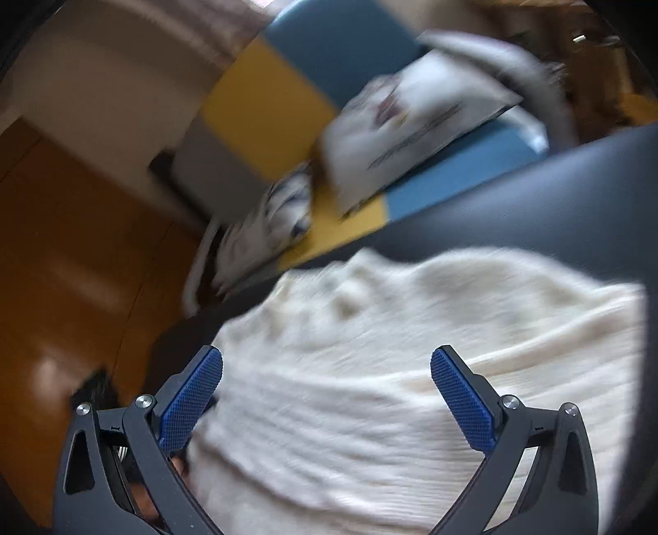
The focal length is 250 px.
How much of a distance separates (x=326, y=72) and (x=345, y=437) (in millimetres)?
838

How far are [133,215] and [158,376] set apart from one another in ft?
3.511

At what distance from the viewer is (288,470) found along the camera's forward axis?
0.159 metres

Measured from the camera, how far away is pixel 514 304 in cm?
11.5

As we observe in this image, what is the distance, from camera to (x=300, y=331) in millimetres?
244

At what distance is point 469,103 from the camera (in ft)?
1.256

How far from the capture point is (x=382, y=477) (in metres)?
0.118

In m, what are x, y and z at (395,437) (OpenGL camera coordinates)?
(0.044, -0.101, -0.129)

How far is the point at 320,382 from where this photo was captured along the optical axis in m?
0.186

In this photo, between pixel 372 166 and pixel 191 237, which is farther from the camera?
pixel 191 237

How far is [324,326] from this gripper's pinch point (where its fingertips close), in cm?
9.6

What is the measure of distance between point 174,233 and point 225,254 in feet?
2.820

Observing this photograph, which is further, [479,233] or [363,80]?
[363,80]

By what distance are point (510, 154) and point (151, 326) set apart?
160.4 cm

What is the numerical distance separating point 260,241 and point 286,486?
0.681 metres

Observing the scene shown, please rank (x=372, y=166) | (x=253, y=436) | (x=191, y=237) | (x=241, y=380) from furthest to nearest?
(x=191, y=237) > (x=372, y=166) > (x=241, y=380) > (x=253, y=436)

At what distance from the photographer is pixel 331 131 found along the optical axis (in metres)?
0.633

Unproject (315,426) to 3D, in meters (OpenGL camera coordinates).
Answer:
(-0.007, -0.114, -0.166)

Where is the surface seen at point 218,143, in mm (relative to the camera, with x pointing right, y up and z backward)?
(-401, 497, -807)

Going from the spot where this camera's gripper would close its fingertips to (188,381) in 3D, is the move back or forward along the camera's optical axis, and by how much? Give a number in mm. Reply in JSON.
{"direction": "back", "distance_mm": 52}

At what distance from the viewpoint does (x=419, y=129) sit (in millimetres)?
464

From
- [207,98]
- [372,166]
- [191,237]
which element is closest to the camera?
[372,166]

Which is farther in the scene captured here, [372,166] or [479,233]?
[372,166]

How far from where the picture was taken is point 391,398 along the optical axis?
0.475ft

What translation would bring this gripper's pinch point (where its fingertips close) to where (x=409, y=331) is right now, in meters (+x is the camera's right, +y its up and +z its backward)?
(0.058, -0.004, -0.037)

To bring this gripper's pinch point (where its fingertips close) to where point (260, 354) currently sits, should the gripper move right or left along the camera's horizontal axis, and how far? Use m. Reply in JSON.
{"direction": "left", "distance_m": 0.076}

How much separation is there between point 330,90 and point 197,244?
131.9 cm
